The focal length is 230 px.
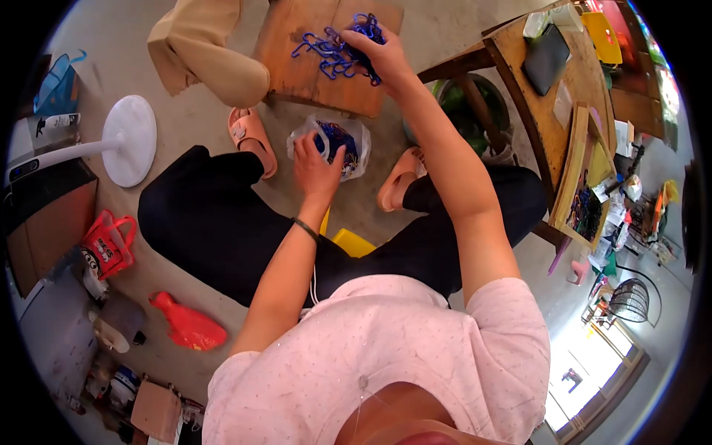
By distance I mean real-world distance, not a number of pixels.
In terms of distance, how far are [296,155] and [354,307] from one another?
0.303m

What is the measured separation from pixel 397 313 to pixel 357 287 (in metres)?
0.157

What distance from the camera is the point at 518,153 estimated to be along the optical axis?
2.902ft

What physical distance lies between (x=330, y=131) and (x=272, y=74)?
30.8cm

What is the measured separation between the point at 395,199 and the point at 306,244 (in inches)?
15.98

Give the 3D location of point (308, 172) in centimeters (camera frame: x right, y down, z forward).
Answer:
(-8.3, -8.4, 41.2)

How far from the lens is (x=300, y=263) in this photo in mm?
348

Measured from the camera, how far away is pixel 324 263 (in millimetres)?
595

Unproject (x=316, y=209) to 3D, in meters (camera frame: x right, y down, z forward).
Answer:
(-0.064, -0.014, 0.399)

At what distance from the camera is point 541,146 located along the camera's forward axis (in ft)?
1.018

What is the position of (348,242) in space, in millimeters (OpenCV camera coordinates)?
(-10, 60, 557)

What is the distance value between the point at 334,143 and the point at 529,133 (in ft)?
1.764

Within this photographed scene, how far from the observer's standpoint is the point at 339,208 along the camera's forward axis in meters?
0.810

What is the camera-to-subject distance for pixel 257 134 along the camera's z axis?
24.16 inches

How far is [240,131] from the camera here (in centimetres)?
57.8

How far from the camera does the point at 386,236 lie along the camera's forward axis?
2.715 feet

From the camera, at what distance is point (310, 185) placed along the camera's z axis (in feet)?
1.367

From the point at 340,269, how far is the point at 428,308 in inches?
15.41
